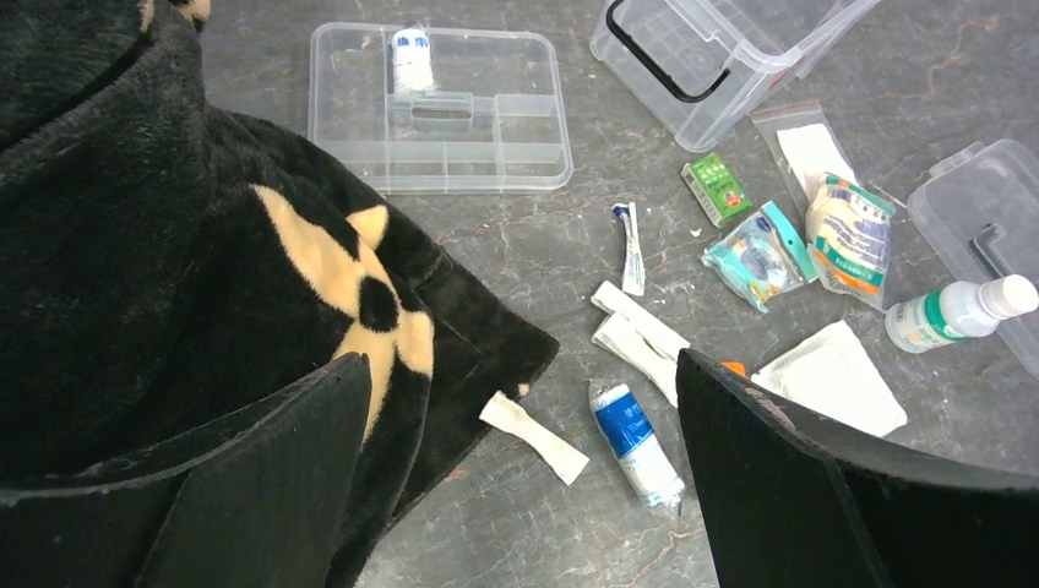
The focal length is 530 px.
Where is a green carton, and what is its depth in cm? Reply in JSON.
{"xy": [708, 178], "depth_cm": 46.1}
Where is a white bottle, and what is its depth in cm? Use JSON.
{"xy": [953, 315], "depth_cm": 40.8}
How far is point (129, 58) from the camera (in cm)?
15.8
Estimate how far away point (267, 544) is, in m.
0.089
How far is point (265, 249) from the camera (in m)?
0.206
